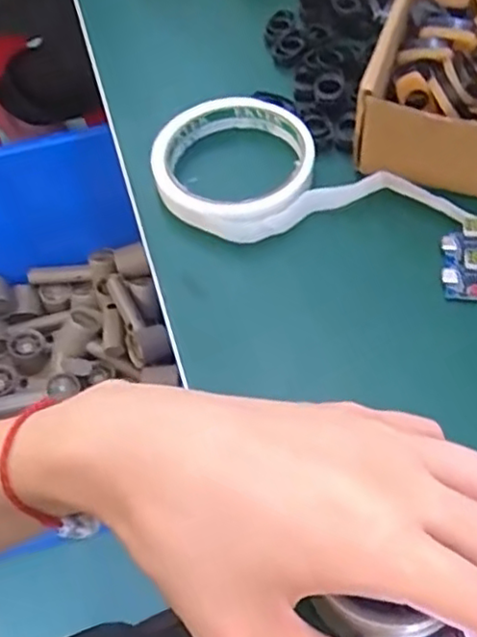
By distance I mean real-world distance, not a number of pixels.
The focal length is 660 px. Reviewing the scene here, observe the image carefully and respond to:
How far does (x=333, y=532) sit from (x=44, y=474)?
9.0 cm

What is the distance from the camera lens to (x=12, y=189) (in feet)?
3.140

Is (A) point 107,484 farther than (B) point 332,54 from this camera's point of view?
No

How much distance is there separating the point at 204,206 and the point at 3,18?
0.671 m

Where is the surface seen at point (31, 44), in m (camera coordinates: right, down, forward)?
(-0.284, -0.377, 0.939)

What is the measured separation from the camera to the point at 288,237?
1.185ft

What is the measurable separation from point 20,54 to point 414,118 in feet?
2.596

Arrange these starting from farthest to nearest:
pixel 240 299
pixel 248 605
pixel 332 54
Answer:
pixel 332 54 > pixel 240 299 > pixel 248 605

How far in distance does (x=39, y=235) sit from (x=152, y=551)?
911mm

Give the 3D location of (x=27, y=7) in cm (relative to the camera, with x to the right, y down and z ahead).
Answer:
(-26.1, -38.7, 84.9)

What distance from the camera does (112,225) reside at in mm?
1047

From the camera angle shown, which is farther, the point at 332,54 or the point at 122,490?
the point at 332,54

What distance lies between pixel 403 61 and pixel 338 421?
0.875 ft

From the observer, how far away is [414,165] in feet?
1.180

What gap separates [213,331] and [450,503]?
0.192m

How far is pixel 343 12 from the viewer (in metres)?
0.446

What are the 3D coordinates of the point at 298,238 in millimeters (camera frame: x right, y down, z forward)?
(34, -44, 361)

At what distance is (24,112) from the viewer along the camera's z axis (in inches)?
42.46

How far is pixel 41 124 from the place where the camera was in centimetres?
110.3

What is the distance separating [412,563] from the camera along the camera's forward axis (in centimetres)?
18.3

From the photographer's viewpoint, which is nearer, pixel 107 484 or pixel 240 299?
pixel 107 484

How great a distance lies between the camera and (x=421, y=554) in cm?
18.5

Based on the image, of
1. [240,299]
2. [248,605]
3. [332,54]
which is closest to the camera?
[248,605]
